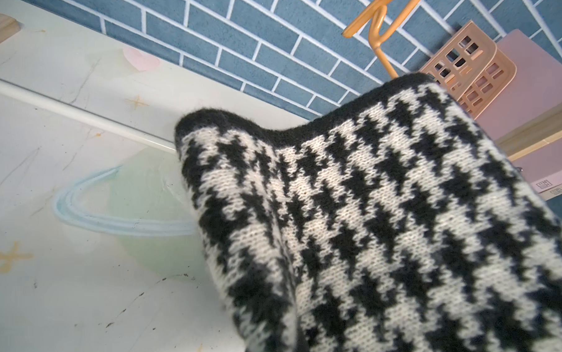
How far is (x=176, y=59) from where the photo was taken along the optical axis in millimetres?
403

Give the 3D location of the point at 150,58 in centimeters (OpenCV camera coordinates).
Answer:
(-22.1, -18.6, 36.1)

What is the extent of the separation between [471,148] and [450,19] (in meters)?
0.42

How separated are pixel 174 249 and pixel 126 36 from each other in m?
0.37

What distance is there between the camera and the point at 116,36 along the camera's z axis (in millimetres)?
368

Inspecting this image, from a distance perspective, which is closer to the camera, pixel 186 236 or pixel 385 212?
pixel 385 212

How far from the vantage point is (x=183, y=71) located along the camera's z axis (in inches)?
15.01

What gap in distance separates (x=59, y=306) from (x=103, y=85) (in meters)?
0.26

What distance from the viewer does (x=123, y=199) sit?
231 mm

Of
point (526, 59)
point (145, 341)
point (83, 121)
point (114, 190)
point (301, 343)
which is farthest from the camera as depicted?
point (526, 59)

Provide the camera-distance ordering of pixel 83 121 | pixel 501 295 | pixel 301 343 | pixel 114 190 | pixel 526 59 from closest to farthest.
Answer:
pixel 301 343
pixel 501 295
pixel 114 190
pixel 83 121
pixel 526 59

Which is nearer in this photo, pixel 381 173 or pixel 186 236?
pixel 381 173

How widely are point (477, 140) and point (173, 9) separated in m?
0.43

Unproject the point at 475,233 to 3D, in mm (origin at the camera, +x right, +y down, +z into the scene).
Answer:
(90, 25, 98)

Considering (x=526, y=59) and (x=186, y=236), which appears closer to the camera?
(x=186, y=236)

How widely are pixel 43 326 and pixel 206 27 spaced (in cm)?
41.1

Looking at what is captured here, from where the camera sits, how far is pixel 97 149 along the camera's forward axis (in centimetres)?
24.5

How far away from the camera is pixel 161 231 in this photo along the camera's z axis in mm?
233

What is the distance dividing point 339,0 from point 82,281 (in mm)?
479

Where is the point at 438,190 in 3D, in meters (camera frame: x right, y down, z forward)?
(0.078, 0.007, 0.105)

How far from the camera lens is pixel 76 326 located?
164 mm

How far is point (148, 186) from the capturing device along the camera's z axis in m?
0.25

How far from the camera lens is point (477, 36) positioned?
38.6 centimetres
